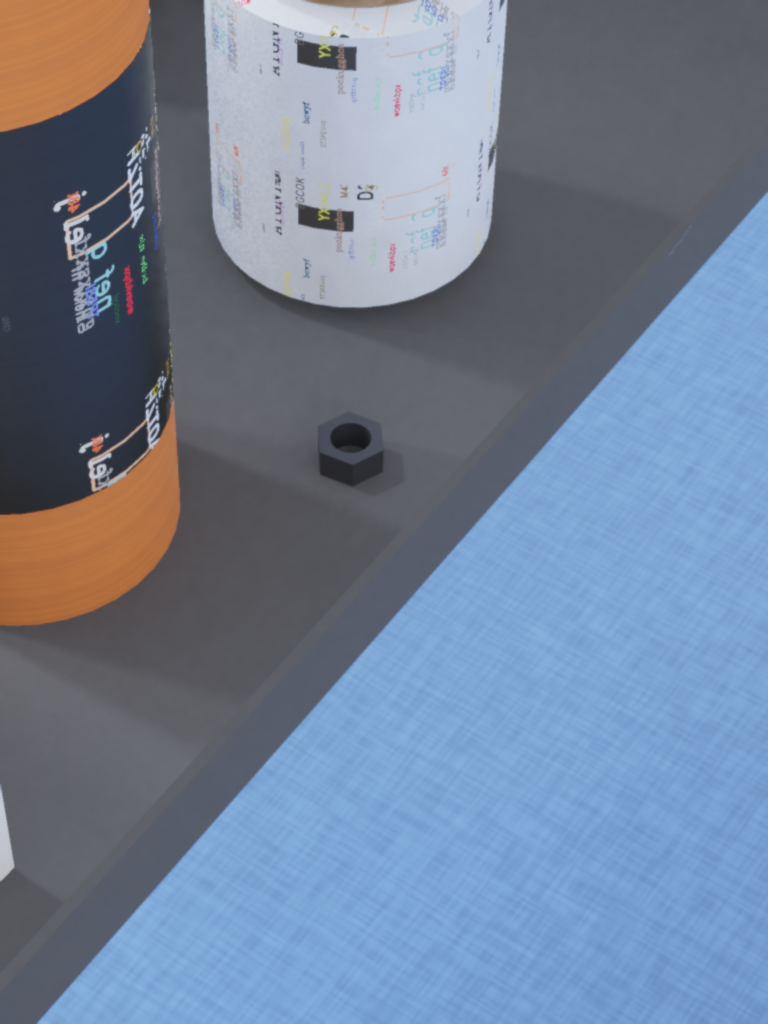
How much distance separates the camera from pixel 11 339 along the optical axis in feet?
1.651

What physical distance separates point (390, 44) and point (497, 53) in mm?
43

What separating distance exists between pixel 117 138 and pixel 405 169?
13.8cm

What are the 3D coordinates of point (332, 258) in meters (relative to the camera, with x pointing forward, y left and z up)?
(0.628, 0.013, 0.066)

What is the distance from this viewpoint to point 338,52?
57.7cm

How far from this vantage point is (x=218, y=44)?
60.1cm

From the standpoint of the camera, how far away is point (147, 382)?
1.777 ft

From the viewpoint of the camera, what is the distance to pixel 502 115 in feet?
2.310

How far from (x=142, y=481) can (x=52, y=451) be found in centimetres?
3.4

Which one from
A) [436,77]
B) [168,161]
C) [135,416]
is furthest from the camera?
[168,161]

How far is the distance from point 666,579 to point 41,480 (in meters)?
0.961

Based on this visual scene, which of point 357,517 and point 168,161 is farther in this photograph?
point 168,161

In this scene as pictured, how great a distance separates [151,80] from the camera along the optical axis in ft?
1.625

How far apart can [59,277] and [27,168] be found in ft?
0.102

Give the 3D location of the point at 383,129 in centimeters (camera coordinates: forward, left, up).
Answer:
(59.6, 0.0, 9.5)

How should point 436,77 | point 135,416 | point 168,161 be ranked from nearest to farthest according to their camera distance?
point 135,416, point 436,77, point 168,161

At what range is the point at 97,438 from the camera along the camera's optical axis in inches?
21.11

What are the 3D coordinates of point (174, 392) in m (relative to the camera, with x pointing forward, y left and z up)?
(0.626, 0.055, 0.031)

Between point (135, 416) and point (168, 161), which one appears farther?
point (168, 161)

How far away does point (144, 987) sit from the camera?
4.164ft

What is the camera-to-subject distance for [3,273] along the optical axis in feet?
1.605

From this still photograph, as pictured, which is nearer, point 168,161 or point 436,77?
point 436,77

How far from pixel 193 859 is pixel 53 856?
2.629ft
